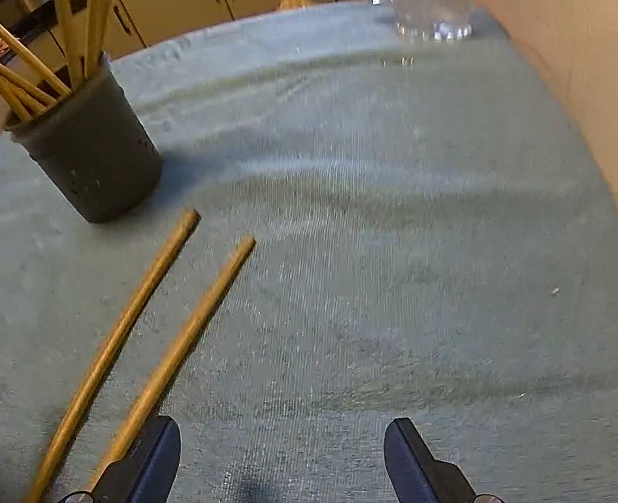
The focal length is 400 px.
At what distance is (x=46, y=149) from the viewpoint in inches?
7.90

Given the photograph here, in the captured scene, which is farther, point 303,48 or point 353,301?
point 303,48

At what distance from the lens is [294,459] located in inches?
5.60

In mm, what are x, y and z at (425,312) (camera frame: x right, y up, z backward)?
(52, -26, -171)

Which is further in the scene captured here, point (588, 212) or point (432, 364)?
point (588, 212)

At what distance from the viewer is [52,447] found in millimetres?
157

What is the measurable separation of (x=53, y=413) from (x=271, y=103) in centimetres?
26.7

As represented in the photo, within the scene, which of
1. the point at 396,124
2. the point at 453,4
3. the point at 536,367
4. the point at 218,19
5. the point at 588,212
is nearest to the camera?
the point at 536,367

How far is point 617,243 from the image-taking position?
6.74 inches

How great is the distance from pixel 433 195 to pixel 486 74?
0.520 feet

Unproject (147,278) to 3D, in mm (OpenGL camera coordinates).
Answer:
(-90, -13, -212)

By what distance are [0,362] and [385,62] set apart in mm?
376

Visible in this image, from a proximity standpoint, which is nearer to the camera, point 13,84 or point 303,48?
point 13,84

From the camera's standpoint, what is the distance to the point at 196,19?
4.103 ft

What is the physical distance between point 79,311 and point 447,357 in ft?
0.679

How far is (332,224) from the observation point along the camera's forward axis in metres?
0.213

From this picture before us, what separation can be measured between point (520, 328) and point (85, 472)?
216 millimetres

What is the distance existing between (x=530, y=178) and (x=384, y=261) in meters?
0.108

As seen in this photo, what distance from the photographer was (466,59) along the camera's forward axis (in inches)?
11.97

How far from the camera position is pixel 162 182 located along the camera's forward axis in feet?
0.888

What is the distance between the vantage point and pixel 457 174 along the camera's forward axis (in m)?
0.220

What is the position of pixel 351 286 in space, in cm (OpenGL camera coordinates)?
(2.0, -1.6, -18.8)

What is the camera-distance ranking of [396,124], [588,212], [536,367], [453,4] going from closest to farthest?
[536,367], [588,212], [396,124], [453,4]
